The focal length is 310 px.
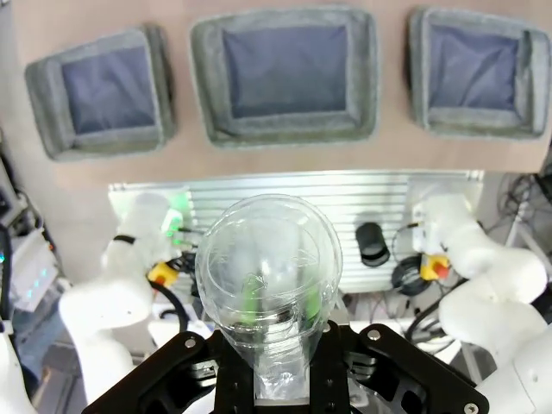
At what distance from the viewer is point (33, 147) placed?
1555mm

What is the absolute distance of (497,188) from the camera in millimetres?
1553

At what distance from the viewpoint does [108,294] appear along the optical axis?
541mm

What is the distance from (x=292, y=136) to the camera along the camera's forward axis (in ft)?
1.759

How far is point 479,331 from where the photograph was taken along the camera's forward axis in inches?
16.64

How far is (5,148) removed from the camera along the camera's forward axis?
1.556 metres

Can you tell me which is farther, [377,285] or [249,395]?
[377,285]

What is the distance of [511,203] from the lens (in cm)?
158.9

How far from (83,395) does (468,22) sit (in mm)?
5399

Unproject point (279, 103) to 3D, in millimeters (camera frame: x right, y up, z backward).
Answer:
(8, 196, -540)

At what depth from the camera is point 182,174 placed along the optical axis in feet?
2.088

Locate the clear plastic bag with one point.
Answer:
(268,276)

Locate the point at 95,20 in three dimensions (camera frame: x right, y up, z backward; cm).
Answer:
(-33.8, 36.5, -44.6)

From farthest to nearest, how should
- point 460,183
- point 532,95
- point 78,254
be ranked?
point 78,254 > point 460,183 > point 532,95

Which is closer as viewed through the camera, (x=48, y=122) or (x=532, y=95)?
(x=532, y=95)

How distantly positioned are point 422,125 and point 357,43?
6.90 inches

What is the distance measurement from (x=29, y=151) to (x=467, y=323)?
2292 millimetres

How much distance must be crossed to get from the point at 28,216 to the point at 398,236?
8.014 feet
